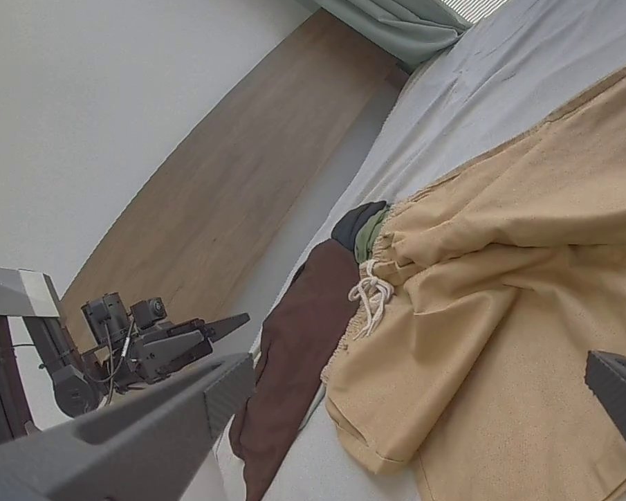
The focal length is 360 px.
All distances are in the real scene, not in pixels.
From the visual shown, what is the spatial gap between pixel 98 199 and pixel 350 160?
79.3 cm

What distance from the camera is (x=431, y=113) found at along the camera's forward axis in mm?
765

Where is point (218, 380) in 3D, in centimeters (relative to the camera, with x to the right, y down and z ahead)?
(-2.4, 3.2, 9.1)

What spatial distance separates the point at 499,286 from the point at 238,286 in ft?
2.799

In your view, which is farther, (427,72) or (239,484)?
(427,72)

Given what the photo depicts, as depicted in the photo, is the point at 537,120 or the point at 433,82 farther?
the point at 433,82

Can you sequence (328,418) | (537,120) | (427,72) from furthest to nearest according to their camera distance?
(427,72) → (328,418) → (537,120)

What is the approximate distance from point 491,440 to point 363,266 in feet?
0.990

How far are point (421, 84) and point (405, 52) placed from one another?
22.2 centimetres

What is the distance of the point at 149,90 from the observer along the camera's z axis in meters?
1.071

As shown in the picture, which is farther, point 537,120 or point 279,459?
point 279,459

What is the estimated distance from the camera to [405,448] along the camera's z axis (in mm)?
274

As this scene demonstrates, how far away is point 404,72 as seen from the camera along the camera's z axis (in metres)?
1.306

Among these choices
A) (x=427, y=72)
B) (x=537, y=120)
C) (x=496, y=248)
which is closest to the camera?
(x=496, y=248)

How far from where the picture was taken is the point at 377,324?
41.9cm

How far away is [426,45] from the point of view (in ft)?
3.541

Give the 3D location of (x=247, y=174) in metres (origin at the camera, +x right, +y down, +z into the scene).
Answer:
(-0.203, -0.226, 1.103)

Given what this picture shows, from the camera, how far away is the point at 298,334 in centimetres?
58.0

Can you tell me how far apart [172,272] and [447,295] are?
862 millimetres

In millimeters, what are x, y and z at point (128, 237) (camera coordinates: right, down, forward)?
(-515, -20, 997)

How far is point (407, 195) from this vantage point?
2.028 feet

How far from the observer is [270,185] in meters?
1.116

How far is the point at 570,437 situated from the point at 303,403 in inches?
15.29
